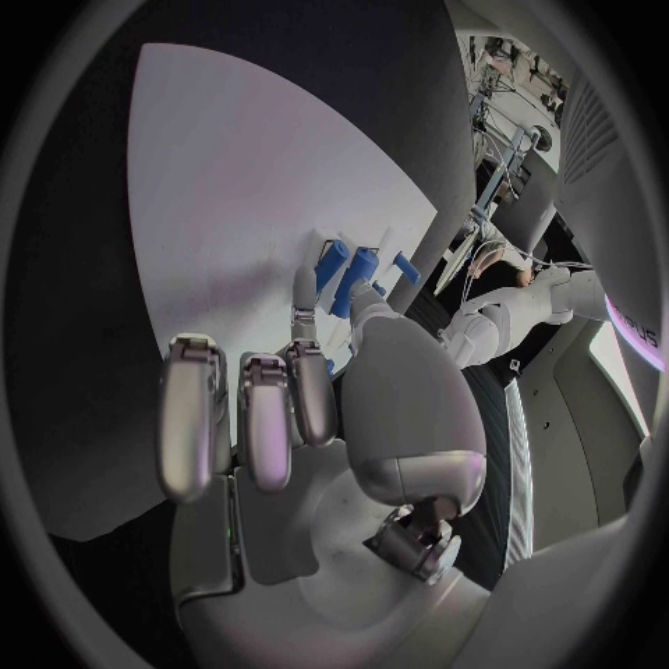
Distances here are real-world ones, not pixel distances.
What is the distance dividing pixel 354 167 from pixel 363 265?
0.221 feet

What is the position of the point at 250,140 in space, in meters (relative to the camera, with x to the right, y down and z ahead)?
(-0.038, -0.074, 0.067)

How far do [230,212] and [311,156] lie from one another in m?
0.055

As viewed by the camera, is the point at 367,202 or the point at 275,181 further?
the point at 367,202

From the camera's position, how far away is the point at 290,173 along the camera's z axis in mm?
93

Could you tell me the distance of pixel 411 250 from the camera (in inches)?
12.34

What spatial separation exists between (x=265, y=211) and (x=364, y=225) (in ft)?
0.358

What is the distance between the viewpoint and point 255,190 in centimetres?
8.6

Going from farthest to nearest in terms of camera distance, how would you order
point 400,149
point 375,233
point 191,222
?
point 375,233 > point 400,149 > point 191,222

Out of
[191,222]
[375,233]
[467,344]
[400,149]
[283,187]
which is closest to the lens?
[191,222]

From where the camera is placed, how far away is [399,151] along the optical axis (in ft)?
0.455

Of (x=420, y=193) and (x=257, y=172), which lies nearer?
(x=257, y=172)

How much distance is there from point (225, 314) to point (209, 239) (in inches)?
1.97

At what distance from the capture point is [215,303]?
11.1 centimetres

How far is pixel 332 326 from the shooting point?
280 mm

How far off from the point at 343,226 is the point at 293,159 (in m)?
0.074

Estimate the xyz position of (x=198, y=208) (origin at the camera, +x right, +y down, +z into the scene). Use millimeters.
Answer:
(-63, -48, 70)

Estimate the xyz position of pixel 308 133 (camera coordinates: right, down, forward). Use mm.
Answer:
(-12, -91, 83)

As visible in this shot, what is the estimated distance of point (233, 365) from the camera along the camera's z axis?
0.541 feet

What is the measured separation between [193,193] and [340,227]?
4.64 inches

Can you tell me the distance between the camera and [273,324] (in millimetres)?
174

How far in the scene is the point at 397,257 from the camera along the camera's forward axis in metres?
0.260

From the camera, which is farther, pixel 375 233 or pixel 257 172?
pixel 375 233
